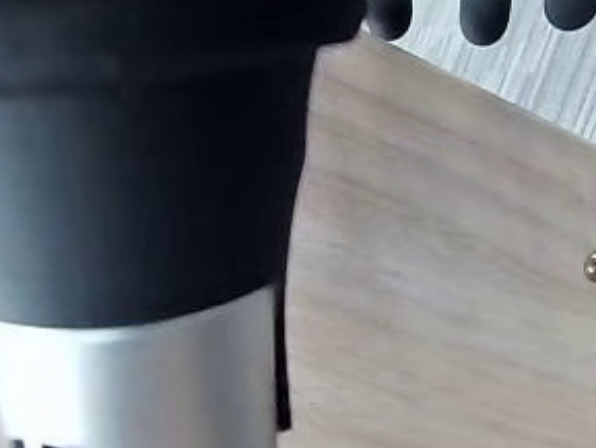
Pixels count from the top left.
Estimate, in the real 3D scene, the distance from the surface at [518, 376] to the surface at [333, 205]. Approximately 0.079 metres
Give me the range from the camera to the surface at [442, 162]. Approximately 0.180 metres
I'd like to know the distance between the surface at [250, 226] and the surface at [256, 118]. Approximately 0.011 metres
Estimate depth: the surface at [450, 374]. Approximately 0.179 metres
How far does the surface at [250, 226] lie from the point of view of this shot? Approximately 0.062 metres
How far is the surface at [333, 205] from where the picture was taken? Approximately 0.174 metres
